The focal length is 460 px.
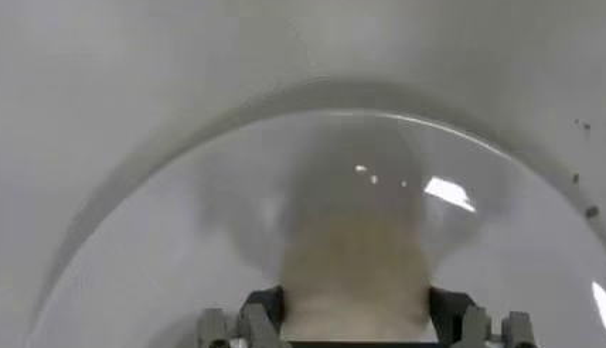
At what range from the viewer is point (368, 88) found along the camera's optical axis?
0.252 m

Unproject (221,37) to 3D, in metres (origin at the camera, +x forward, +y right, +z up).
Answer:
(0.251, -0.043, 0.072)

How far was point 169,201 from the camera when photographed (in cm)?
22.5

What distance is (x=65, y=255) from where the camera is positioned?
24.1 cm

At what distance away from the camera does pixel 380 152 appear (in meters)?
0.230

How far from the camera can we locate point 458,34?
0.256 m

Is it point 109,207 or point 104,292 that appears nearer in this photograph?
point 104,292

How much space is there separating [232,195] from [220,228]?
0.018m

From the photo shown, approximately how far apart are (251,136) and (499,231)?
0.134 m

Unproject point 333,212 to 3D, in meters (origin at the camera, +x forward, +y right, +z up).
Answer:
(0.239, 0.016, -0.020)

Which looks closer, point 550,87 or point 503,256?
point 503,256

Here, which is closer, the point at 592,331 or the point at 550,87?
the point at 592,331

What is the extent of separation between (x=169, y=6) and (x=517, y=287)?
0.775 ft

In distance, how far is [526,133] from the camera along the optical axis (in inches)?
10.04

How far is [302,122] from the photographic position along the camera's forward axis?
224 mm

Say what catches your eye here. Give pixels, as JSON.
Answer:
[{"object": "baozi", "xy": [354, 259]}]

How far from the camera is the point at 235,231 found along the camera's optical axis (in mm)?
235

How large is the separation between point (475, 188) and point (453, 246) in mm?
33
